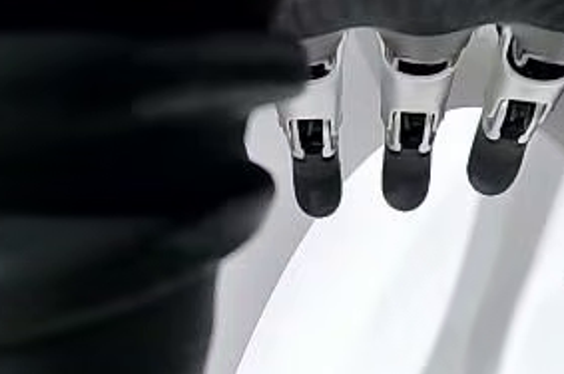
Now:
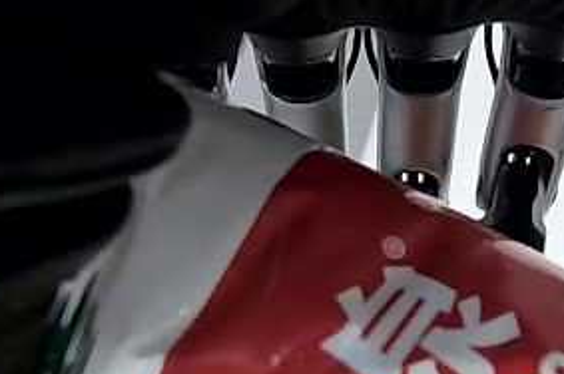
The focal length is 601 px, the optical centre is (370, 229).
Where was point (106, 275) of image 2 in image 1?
out of view
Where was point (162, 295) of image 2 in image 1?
out of view
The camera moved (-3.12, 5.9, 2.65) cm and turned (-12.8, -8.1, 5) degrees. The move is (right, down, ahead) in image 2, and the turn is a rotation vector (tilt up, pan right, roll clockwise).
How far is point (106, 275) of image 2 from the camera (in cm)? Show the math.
Same point in image 1: out of view, so can't triangulate
Estimated depth ≈ 7.8 cm
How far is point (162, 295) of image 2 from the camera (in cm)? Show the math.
Same point in image 1: out of view, so can't triangulate
Estimated depth ≈ 7.7 cm
